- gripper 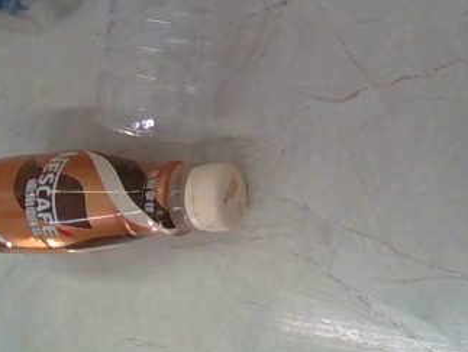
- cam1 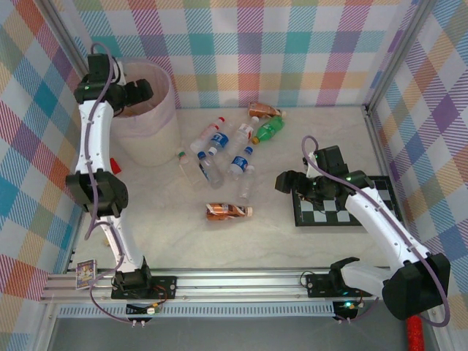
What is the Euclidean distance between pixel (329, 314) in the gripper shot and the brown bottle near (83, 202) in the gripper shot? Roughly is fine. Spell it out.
Five inches

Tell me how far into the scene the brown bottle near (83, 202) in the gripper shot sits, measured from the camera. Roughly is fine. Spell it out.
Eleven inches

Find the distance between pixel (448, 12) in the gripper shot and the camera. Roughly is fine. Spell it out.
Nine inches

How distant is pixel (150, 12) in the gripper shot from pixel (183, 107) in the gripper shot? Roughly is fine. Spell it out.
Two inches

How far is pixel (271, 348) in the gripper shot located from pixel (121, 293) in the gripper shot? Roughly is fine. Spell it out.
Four inches

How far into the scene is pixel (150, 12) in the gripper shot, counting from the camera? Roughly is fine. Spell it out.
Ten inches

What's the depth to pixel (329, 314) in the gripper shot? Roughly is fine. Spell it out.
Eleven inches

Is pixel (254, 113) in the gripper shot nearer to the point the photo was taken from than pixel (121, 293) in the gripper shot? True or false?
True

